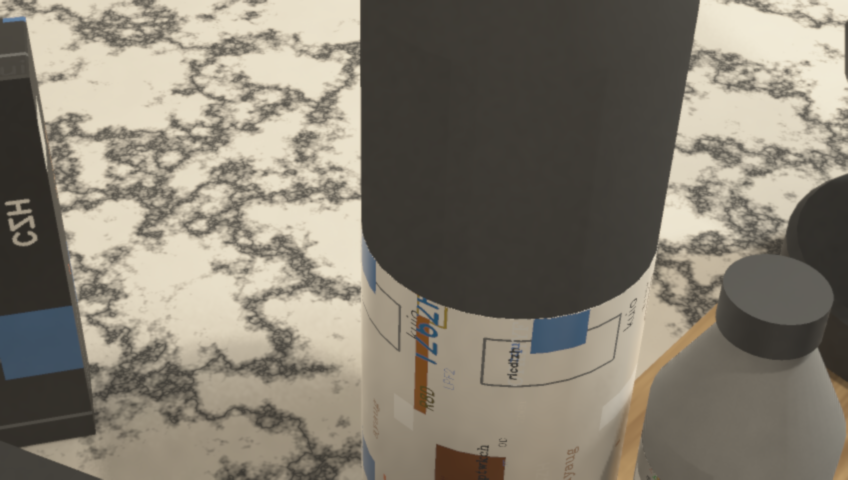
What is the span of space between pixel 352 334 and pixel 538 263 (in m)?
0.245

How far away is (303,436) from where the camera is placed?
0.531m

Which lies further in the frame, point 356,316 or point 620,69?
point 356,316

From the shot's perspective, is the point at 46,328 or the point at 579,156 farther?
the point at 46,328

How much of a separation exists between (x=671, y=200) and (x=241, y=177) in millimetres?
217

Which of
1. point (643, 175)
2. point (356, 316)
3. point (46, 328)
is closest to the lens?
point (643, 175)

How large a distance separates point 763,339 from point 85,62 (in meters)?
0.502

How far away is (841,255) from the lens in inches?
22.61

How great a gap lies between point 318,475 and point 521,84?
250 millimetres

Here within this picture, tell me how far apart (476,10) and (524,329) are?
94mm

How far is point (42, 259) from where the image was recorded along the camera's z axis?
46.9cm

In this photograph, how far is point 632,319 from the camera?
1.246 feet

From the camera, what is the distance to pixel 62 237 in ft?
1.596

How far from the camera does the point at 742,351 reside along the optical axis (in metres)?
0.366

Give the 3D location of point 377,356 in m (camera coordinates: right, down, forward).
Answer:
(-0.014, 0.035, 0.396)

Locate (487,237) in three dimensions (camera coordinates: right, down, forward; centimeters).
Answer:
(1.6, -0.1, 34.0)

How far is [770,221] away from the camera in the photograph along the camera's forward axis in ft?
2.135

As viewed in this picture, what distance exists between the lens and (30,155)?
442mm

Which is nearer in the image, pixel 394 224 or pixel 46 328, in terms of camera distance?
pixel 394 224

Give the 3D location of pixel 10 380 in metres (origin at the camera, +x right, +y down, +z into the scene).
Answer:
(-0.156, 0.053, 0.499)

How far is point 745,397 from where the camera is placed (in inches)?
14.47

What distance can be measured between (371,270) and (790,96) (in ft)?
1.422

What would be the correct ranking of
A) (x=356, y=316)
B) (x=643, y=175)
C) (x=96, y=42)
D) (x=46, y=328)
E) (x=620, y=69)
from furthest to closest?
1. (x=96, y=42)
2. (x=356, y=316)
3. (x=46, y=328)
4. (x=643, y=175)
5. (x=620, y=69)
